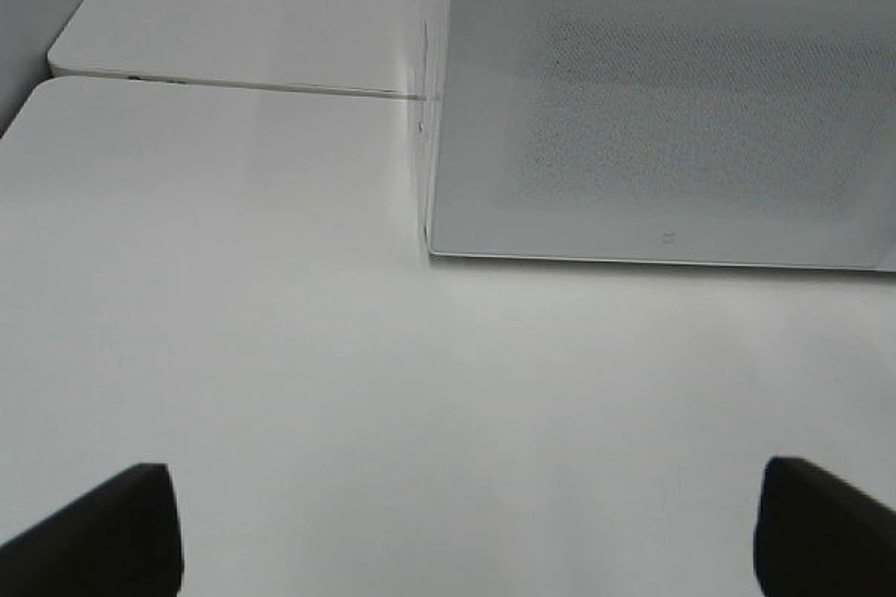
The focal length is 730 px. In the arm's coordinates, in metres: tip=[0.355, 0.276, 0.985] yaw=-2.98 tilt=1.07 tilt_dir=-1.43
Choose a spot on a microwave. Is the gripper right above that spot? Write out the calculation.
Microwave: at (685, 132)
Where the gripper would land: below the picture
Error right in the picture ~ 0.142 m
Error up in the picture ~ 0.333 m
Picture right, in the arm's axes = (cos(yaw), sin(yaw)) = (cos(-2.98), sin(-2.98)) = (-0.987, -0.161)
Picture up, in the arm's axes = (-sin(yaw), cos(yaw)) = (0.161, -0.987)
Move = error right * picture right + error up * picture up = 0.142 * (-0.987, -0.161) + 0.333 * (0.161, -0.987) = (-0.087, -0.352) m
New position = tip + move = (0.355, 0.276) + (-0.087, -0.352) = (0.268, -0.076) m
Distance to move = sqrt((-0.087)**2 + (-0.352)**2) = 0.363 m
Lined up (within 0.02 m)? 0.363 >= 0.02, so no
